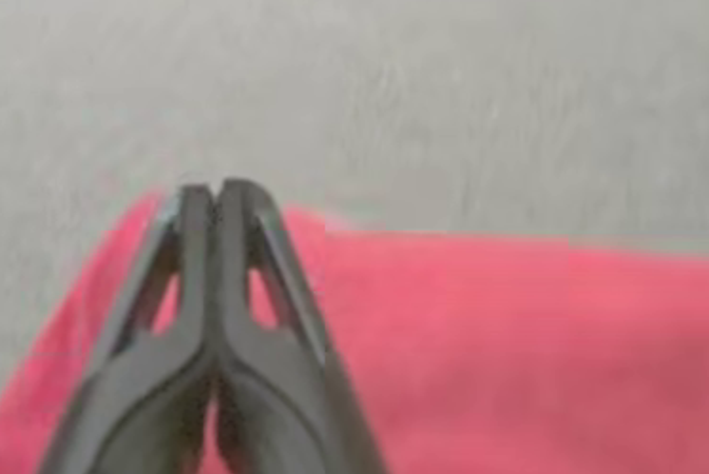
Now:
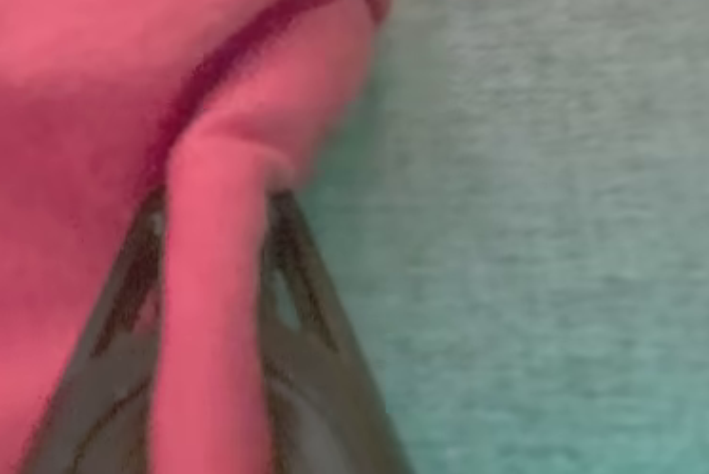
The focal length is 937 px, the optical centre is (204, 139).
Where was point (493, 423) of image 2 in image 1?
out of view
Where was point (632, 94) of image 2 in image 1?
out of view
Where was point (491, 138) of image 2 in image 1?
out of view
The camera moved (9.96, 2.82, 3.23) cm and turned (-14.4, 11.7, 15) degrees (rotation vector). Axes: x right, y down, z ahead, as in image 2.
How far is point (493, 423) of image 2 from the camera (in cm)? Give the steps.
Match in image 1: out of view, so can't triangulate
Estimated depth ≈ 9.2 cm
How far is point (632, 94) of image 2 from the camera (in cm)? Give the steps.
Match in image 1: out of view, so can't triangulate
Estimated depth ≈ 10.7 cm
